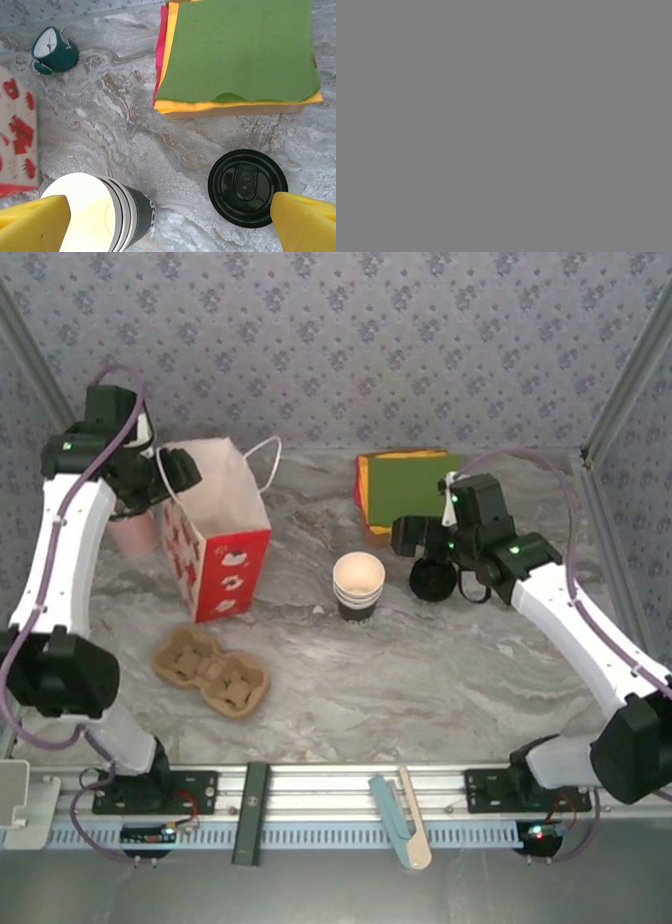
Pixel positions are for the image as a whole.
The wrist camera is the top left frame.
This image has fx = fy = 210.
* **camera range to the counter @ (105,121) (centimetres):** 38.7
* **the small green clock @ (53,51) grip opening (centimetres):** 9.5
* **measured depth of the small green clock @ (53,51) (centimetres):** 41.7
